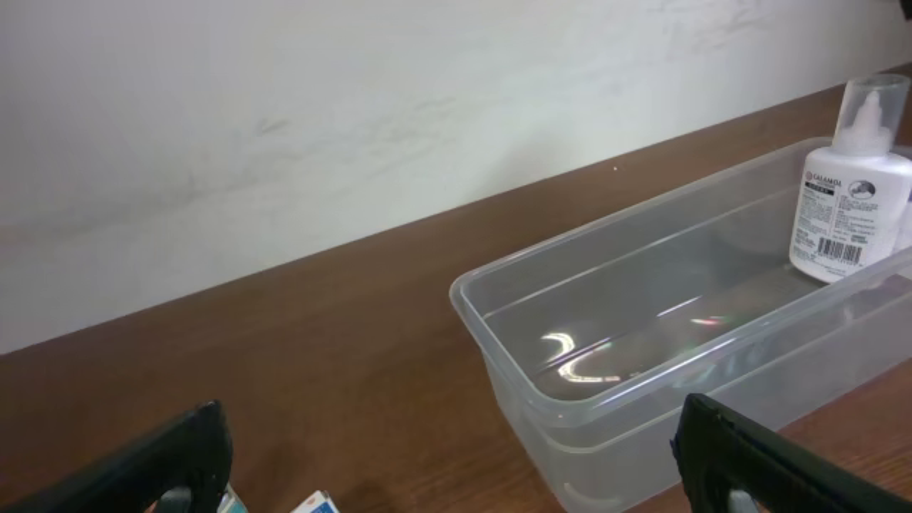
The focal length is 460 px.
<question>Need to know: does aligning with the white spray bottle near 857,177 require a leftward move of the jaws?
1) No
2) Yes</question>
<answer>1)</answer>
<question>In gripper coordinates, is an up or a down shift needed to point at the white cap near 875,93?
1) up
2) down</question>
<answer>1)</answer>
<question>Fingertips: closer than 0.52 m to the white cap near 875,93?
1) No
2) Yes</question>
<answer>2)</answer>
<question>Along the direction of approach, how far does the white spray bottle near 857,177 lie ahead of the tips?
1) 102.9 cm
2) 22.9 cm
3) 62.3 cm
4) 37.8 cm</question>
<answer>2)</answer>
